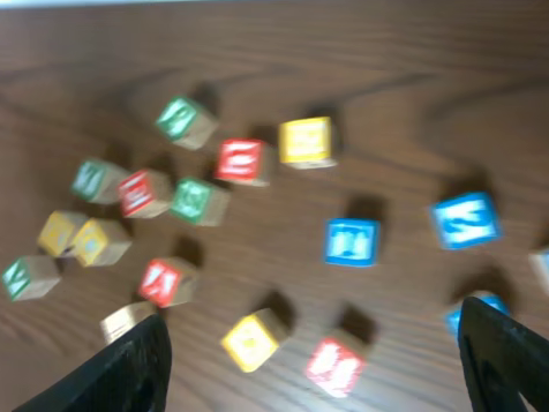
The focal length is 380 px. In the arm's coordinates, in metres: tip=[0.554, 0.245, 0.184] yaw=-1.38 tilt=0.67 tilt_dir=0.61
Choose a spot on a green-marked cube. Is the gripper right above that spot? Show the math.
Green-marked cube: pixel (200, 199)
Going straight down, the gripper lands at: (383, 293)
Error right in the picture ≈ -0.134 m
Error up in the picture ≈ 0.070 m
Picture right, in the arm's axes = (cos(yaw), sin(yaw)) = (cos(-1.38), sin(-1.38)) = (0.190, -0.982)
Picture up, in the arm's axes = (-sin(yaw), cos(yaw)) = (0.982, 0.190)
Move = error right * picture right + error up * picture up = -0.134 * (0.190, -0.982) + 0.070 * (0.982, 0.190) = (0.043, 0.145) m
New position = tip + move = (0.554, 0.245) + (0.043, 0.145) = (0.597, 0.390) m
Distance to move = sqrt(0.043^2 + 0.145^2) = 0.151 m
Lined up (within 0.02 m)? 0.151 >= 0.02, so no
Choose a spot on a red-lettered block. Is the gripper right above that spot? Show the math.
Red-lettered block: pixel (246, 154)
Going straight down, the gripper lands at: (383, 293)
Error right in the picture ≈ -0.094 m
Error up in the picture ≈ 0.102 m
Picture right, in the arm's axes = (cos(yaw), sin(yaw)) = (cos(-1.38), sin(-1.38)) = (0.190, -0.982)
Picture up, in the arm's axes = (-sin(yaw), cos(yaw)) = (0.982, 0.190)
Move = error right * picture right + error up * picture up = -0.094 * (0.190, -0.982) + 0.102 * (0.982, 0.190) = (0.082, 0.112) m
New position = tip + move = (0.554, 0.245) + (0.082, 0.112) = (0.636, 0.357) m
Distance to move = sqrt(0.082^2 + 0.112^2) = 0.139 m
Lined up (within 0.02 m)? 0.139 >= 0.02, so no
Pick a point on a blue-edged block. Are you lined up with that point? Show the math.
Blue-edged block: pixel (464, 215)
Going straight down, the gripper lands at: (383, 293)
Error right in the picture ≈ 0.054 m
Error up in the picture ≈ 0.050 m
Picture right, in the arm's axes = (cos(yaw), sin(yaw)) = (cos(-1.38), sin(-1.38)) = (0.190, -0.982)
Picture up, in the arm's axes = (-sin(yaw), cos(yaw)) = (0.982, 0.190)
Move = error right * picture right + error up * picture up = 0.054 * (0.190, -0.982) + 0.050 * (0.982, 0.190) = (0.059, -0.044) m
New position = tip + move = (0.554, 0.245) + (0.059, -0.044) = (0.613, 0.201) m
Distance to move = sqrt(0.059^2 + (-0.044)^2) = 0.074 m
Lined up (within 0.02 m)? 0.074 >= 0.02, so no
